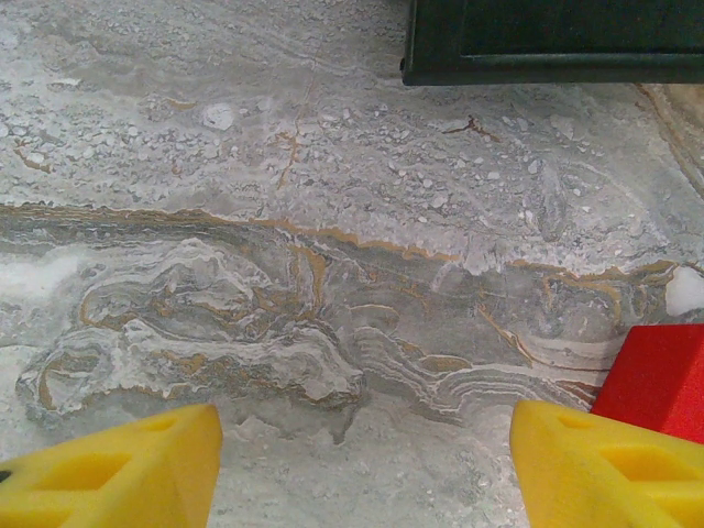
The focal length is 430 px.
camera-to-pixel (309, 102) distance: 15.4 cm
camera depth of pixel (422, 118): 15.7 cm
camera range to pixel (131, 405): 13.3 cm
